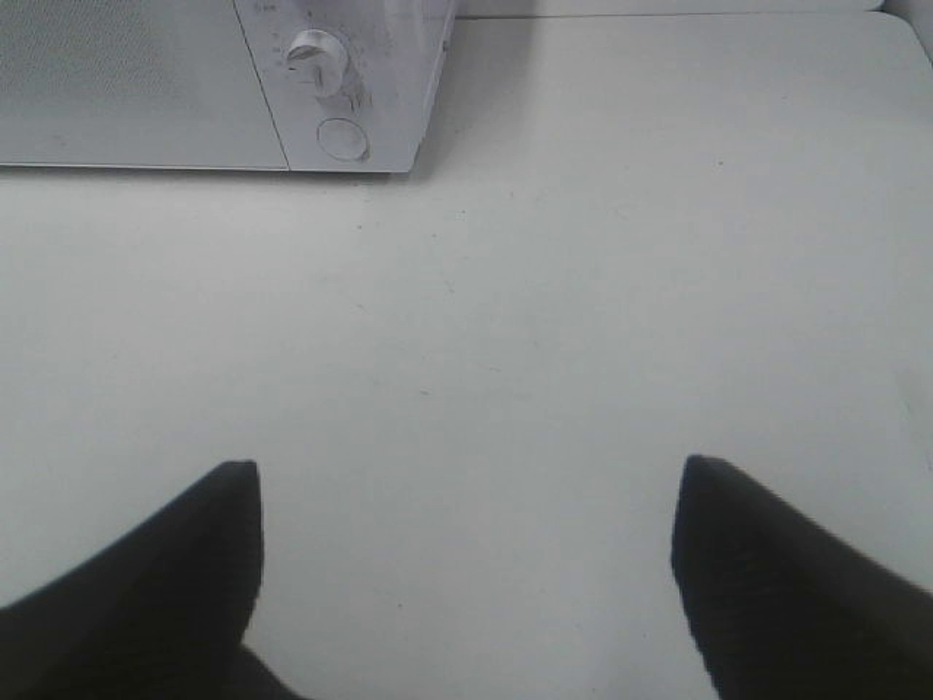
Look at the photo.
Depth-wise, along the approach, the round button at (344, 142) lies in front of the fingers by 42.4 cm.
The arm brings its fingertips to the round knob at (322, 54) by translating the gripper 7.9 cm to the left, 6.5 cm up and 37.1 cm forward.
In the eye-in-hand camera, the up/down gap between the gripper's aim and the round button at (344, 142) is 0.7 cm up.
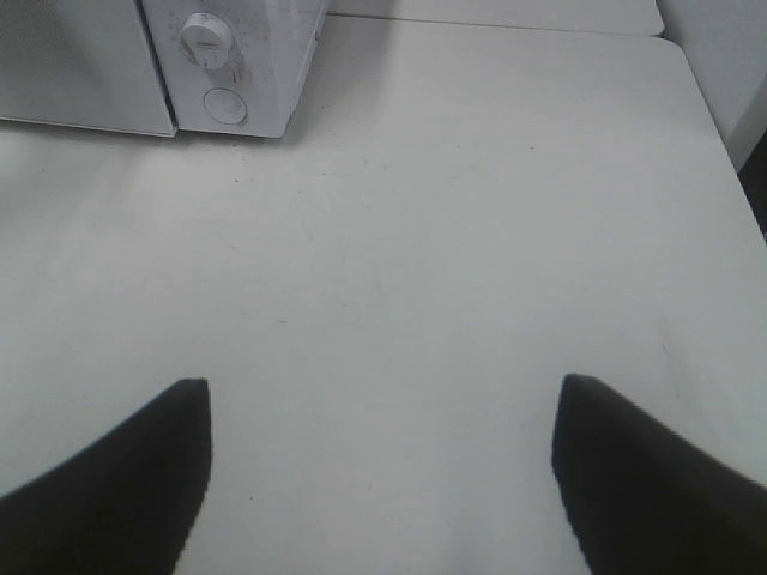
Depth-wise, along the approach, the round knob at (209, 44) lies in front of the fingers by 37.0 cm.
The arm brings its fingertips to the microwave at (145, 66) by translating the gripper 18.1 cm to the left, 4.8 cm up and 40.7 cm forward.
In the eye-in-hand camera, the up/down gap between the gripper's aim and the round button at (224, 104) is 1.8 cm up.
